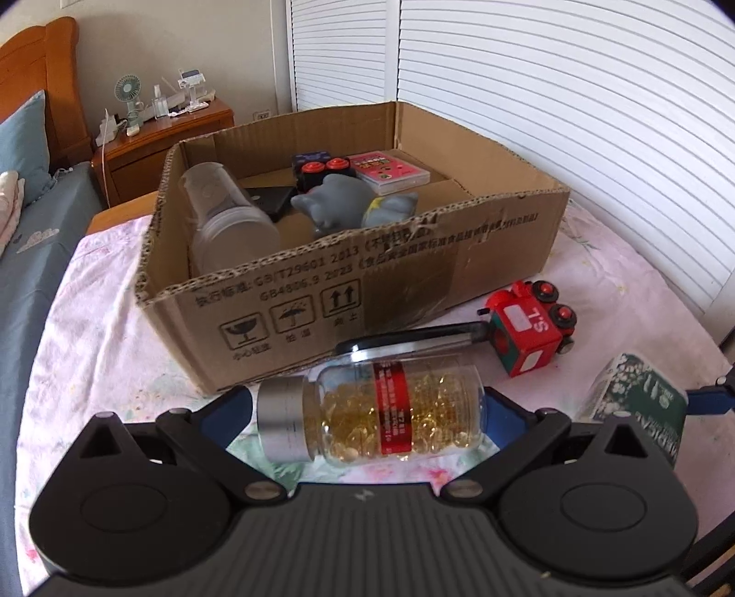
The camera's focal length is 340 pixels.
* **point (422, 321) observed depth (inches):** 8.1
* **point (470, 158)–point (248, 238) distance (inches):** 8.0
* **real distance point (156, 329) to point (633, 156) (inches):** 21.0
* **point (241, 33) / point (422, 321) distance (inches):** 56.5
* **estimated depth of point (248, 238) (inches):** 7.1
